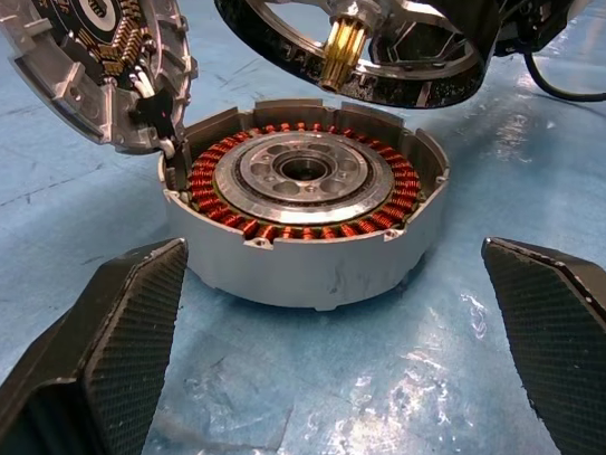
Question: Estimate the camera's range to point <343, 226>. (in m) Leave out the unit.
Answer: 0.124

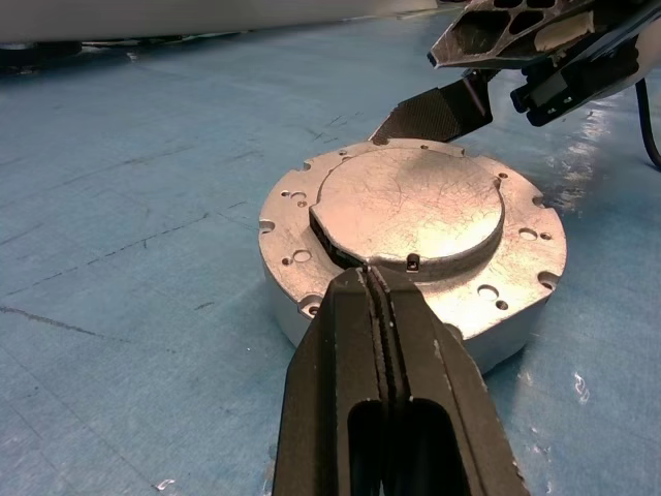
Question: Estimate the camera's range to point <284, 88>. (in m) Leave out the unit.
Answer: 0.397

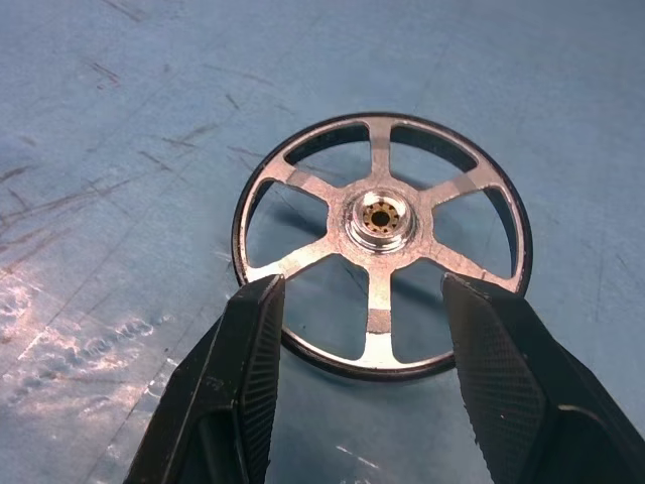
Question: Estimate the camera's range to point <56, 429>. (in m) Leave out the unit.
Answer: 0.106

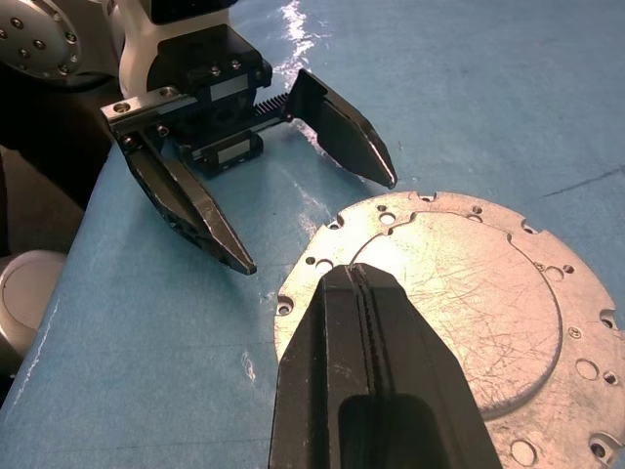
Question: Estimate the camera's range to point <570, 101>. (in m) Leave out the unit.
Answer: 0.222

